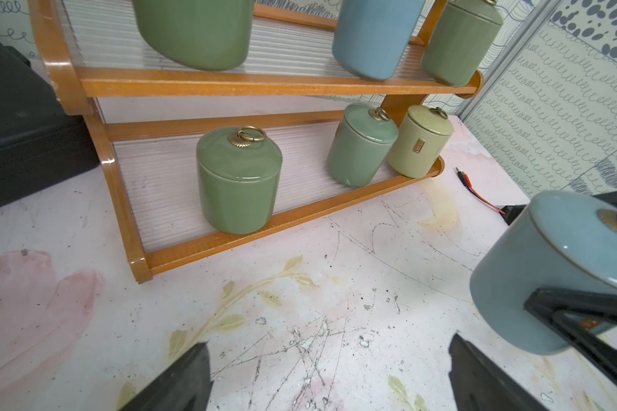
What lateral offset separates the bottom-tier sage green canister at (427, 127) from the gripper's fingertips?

Estimate: 5.6 in to the right.

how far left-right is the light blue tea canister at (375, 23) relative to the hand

About 1.5 in to the right.

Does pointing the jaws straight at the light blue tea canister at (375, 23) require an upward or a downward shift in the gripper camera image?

Up, as the camera sees it.

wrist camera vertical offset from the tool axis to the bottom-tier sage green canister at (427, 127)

1.2 in up in the tool frame.

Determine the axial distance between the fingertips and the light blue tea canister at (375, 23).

8.3 in along the approach axis.

